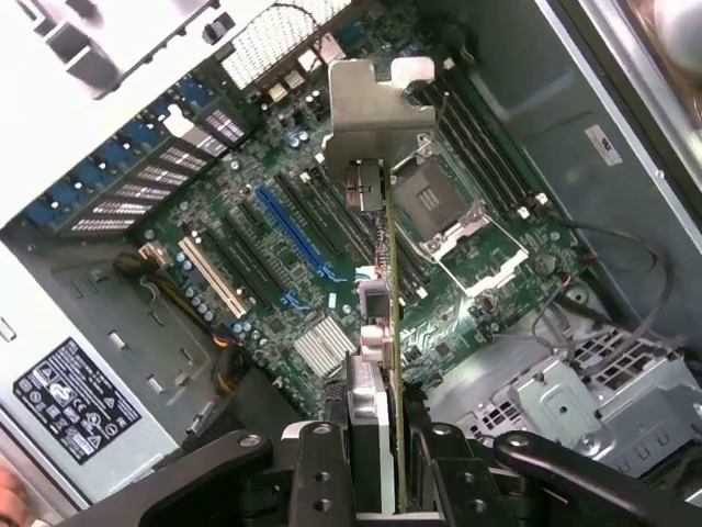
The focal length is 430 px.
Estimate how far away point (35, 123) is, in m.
0.39
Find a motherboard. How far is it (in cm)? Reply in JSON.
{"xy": [261, 246], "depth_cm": 39.2}
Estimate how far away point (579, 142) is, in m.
0.30
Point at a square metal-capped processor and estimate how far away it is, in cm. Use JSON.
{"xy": [425, 192], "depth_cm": 39.0}
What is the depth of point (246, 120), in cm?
34.9
